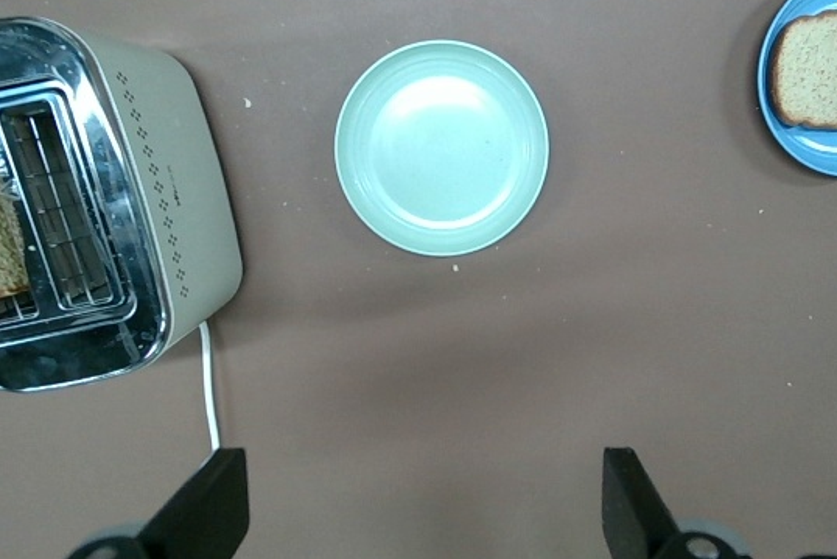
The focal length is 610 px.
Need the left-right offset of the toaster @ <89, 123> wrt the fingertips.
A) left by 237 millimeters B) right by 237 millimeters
A
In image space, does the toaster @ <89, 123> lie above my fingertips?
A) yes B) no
A
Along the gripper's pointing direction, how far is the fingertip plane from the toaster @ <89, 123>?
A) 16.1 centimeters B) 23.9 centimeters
B
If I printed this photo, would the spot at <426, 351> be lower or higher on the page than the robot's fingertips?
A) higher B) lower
A
